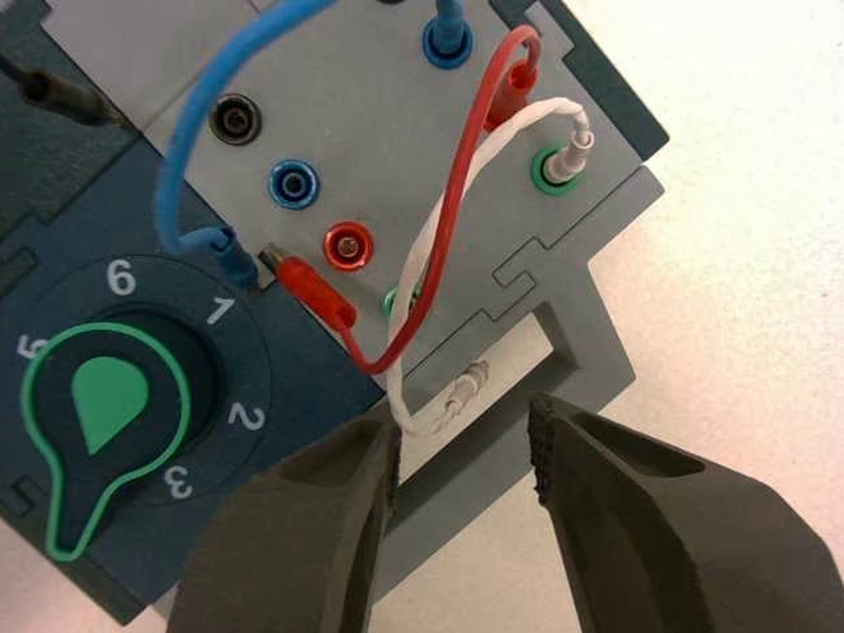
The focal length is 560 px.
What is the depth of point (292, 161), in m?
0.153
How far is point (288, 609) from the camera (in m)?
0.068
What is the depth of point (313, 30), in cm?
15.2
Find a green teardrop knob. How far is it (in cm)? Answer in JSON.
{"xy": [106, 422], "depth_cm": 14.2}
